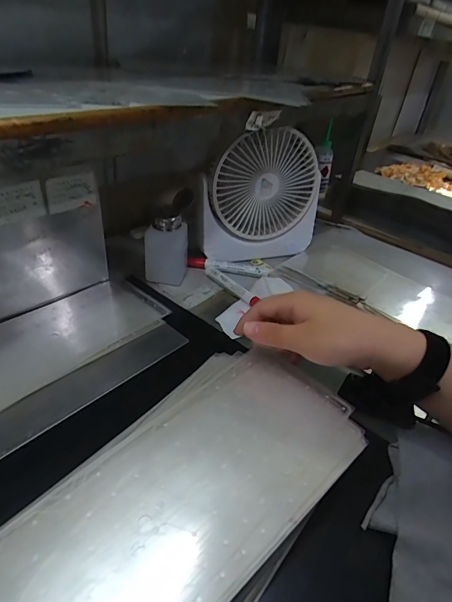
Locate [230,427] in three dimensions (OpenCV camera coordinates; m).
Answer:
(0.003, 0.105, 0.313)

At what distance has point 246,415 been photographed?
0.324 m

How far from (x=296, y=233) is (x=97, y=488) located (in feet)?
1.599

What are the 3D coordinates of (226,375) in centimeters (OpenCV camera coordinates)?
(0.1, 7.1, 35.8)

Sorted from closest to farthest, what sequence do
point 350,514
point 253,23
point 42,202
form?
point 350,514 → point 42,202 → point 253,23

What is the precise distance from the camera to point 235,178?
0.532 meters

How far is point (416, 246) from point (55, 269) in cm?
64.3

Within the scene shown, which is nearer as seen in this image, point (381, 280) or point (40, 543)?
point (40, 543)

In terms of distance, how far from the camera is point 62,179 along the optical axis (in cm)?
42.0

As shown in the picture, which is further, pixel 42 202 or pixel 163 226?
pixel 163 226

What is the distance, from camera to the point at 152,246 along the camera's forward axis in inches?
20.47

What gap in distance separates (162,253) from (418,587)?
436 mm

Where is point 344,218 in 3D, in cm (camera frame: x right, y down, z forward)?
(25.7, -17.9, 81.3)

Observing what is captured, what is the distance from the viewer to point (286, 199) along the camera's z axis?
0.582 m

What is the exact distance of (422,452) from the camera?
346 millimetres

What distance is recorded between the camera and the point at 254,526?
0.834 feet

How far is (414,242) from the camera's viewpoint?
73.7 centimetres

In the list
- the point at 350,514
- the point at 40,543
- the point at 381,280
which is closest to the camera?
the point at 40,543

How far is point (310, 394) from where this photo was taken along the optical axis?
0.350m

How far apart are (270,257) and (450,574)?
0.460 m

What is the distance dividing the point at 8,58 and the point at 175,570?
1.832 feet

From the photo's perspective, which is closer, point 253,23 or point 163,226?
point 163,226

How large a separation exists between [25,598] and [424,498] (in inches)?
11.62
